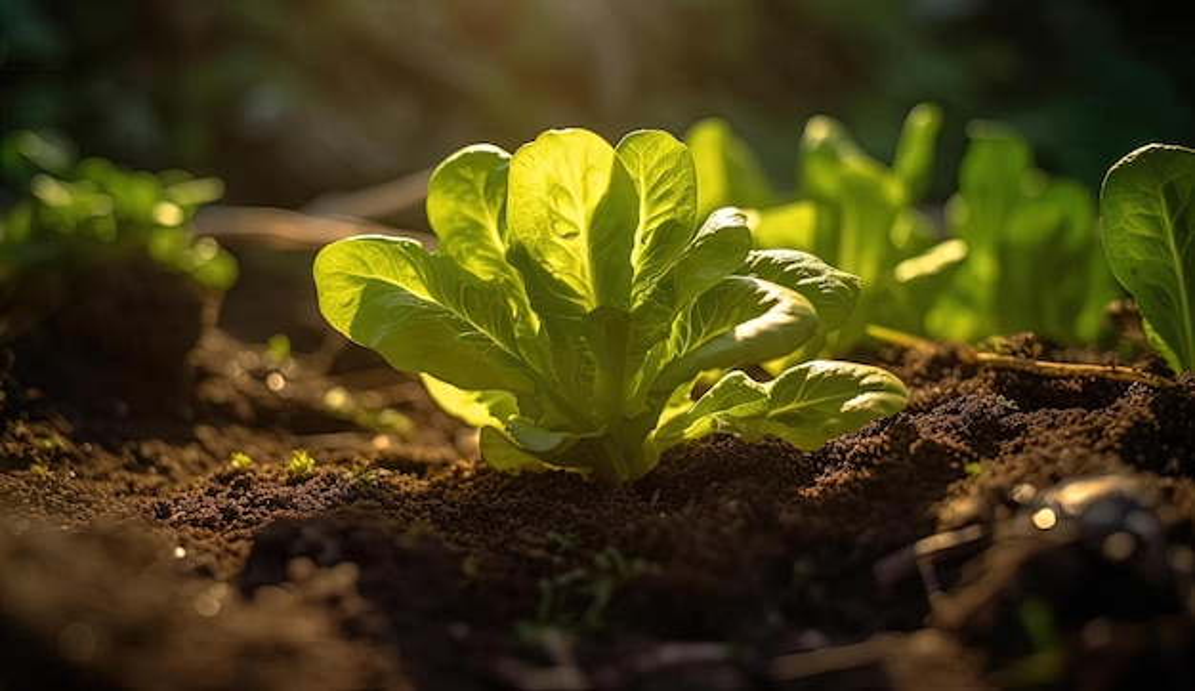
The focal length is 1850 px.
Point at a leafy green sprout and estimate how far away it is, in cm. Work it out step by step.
Location: (600, 308)
Opposite edges: (319, 256), (903, 388)
Size in pixels = √((903 - 319)² + (388 - 256)²) = 599 px
True size ≈ 16.5 cm
Depth = focal length · true size / size in pixels = 1850 · 16.5 / 599 = 51.0 cm
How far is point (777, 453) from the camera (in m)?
0.523
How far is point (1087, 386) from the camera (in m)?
0.540
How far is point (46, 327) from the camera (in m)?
0.671
